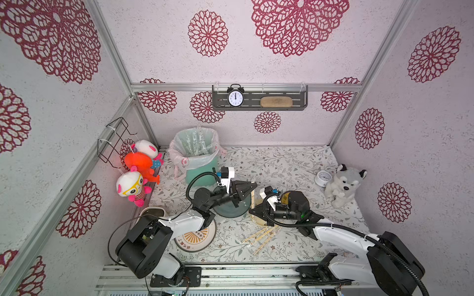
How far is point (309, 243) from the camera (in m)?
0.84
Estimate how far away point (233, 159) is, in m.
1.17
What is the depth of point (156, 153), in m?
0.99
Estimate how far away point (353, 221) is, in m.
0.92
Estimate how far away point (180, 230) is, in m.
0.54
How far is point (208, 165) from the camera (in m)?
0.84
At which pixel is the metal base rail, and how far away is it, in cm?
(320, 275), 68.0 cm
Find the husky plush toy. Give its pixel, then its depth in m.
(342, 189), 0.856 m
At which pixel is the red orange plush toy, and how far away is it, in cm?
(147, 172), 98.2 cm
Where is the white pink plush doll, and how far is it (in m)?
(157, 158), 1.044 m
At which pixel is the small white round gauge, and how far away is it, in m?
(322, 177), 1.031 m
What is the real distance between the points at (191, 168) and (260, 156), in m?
0.50
